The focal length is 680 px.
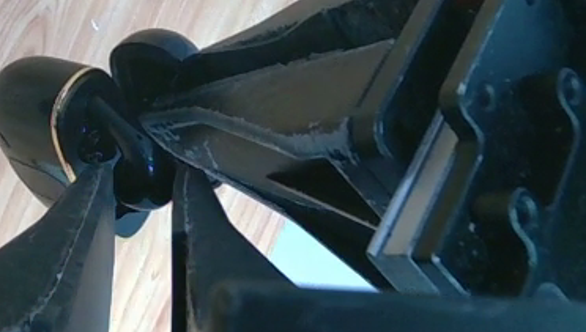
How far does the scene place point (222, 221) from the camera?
10.9cm

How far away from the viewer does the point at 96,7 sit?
13.41 inches

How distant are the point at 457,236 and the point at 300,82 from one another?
4.2 cm

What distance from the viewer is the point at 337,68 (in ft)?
0.359

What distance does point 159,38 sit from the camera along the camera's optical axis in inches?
5.76

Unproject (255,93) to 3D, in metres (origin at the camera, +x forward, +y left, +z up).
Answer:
(0.123, 0.007, 0.013)

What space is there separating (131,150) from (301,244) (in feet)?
1.523

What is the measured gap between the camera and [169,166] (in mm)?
155

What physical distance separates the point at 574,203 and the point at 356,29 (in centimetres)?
5.4

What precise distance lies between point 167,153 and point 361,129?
0.074 m

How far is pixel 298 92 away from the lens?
4.45 inches

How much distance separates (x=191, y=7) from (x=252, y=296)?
386 millimetres

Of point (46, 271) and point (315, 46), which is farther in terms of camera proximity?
point (315, 46)

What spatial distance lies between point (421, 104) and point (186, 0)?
0.321m

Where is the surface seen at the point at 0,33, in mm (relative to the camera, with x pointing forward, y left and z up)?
(299, 138, 62)

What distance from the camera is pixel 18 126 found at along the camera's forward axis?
14.3cm

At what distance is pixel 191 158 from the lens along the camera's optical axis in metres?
0.159

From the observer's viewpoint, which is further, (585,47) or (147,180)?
(147,180)

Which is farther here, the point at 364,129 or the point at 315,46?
the point at 315,46

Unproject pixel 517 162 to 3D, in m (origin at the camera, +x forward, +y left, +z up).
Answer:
(0.092, -0.027, 0.001)

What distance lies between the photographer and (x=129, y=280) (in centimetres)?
8.3
